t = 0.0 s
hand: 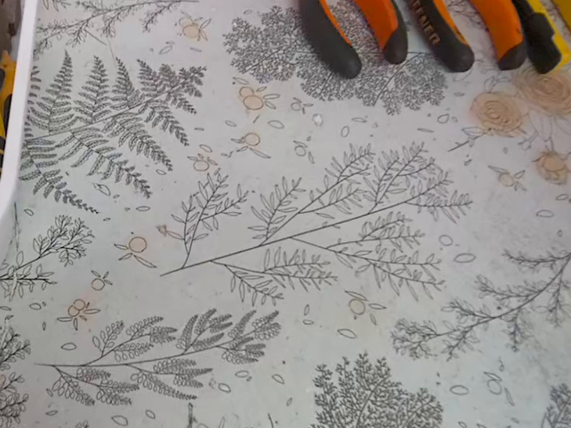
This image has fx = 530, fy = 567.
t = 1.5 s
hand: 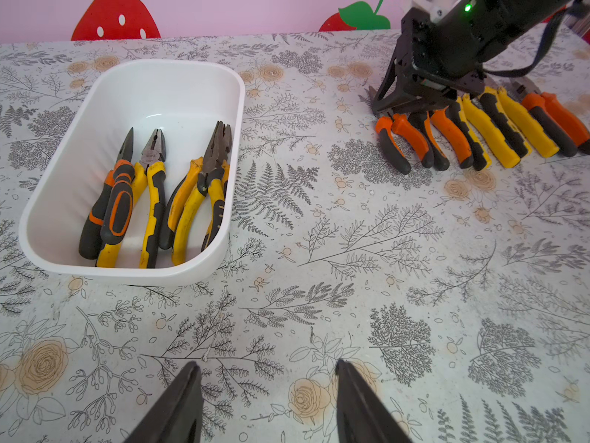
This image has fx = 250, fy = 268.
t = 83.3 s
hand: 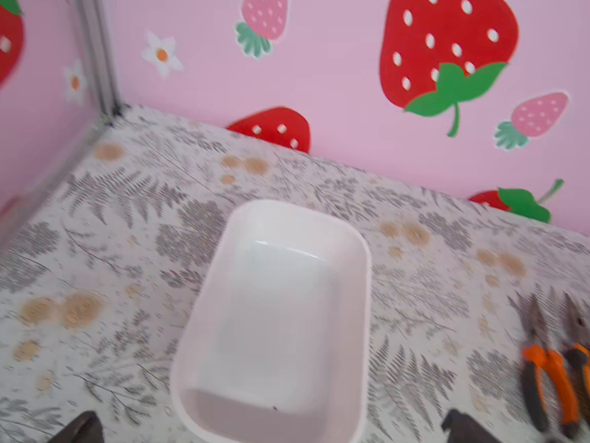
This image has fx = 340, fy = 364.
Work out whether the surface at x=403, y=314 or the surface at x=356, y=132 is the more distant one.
the surface at x=356, y=132
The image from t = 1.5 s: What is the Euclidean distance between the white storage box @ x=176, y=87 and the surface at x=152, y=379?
roughly 29.0 cm
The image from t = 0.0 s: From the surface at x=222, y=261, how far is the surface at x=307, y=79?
roughly 11.9 cm
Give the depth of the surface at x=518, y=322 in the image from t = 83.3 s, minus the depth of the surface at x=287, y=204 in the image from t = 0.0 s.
15.9 cm
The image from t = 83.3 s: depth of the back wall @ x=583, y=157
roughly 53.1 cm
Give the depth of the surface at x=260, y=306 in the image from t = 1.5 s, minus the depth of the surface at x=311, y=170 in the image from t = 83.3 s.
-32.9 cm
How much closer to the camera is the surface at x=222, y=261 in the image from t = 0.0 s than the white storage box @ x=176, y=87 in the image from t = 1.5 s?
3.9 cm
